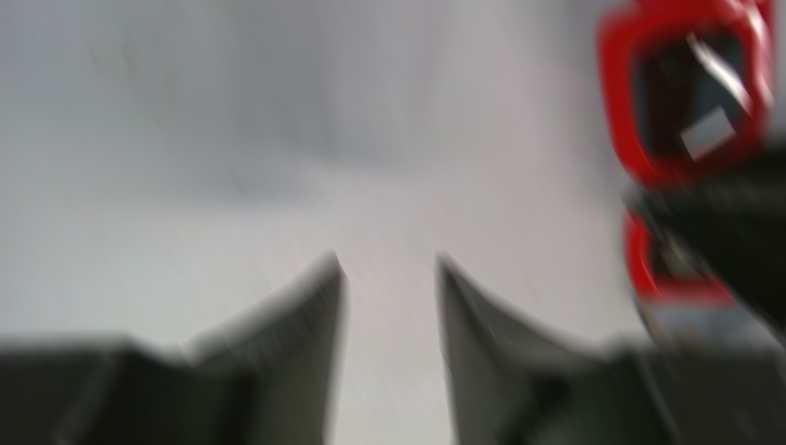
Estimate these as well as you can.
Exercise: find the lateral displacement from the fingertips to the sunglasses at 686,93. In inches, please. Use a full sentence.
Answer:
The sideways correction needed to align the end effector with the sunglasses at 686,93 is 4.1 inches right.
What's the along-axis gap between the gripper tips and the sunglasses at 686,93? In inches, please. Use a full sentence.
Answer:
The approach-axis offset between the TCP and the sunglasses at 686,93 is 1.6 inches.
